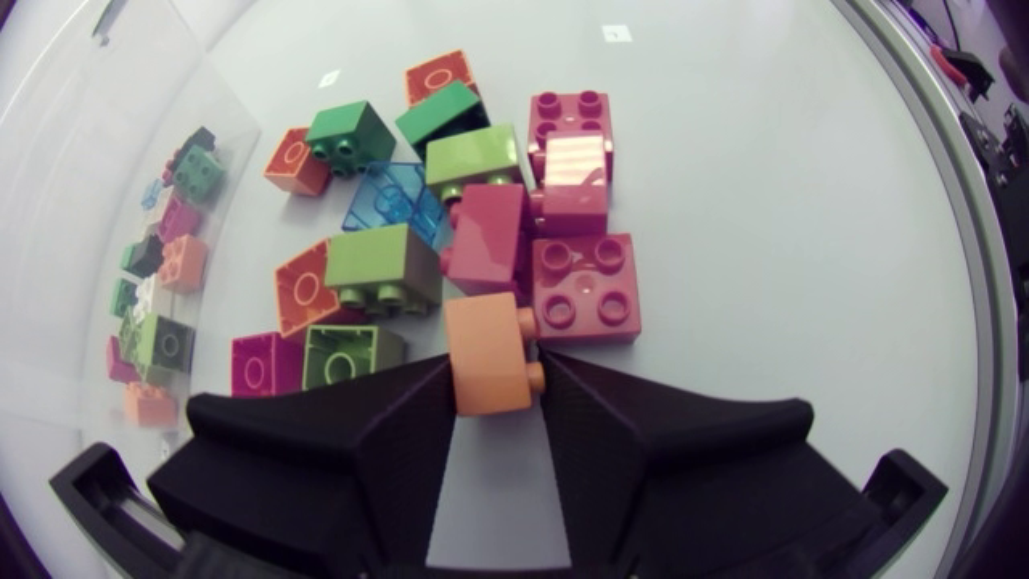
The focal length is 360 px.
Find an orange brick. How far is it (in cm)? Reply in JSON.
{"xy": [489, 357], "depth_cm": 9.1}
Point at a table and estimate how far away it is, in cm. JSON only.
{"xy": [772, 242], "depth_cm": 11.2}
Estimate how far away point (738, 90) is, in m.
0.139
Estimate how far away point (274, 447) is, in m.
0.036
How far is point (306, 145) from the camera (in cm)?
16.2
